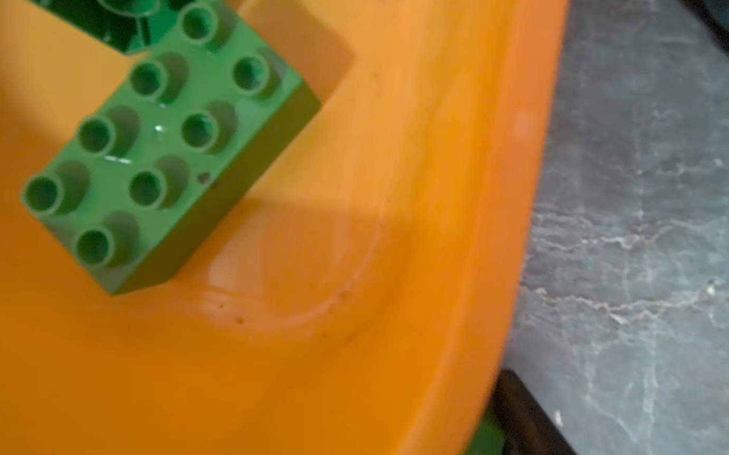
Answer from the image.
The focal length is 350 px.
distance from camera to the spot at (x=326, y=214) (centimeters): 10
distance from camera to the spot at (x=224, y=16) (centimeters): 8
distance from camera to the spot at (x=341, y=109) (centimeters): 10
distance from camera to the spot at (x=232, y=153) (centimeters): 8
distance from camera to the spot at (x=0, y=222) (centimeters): 11
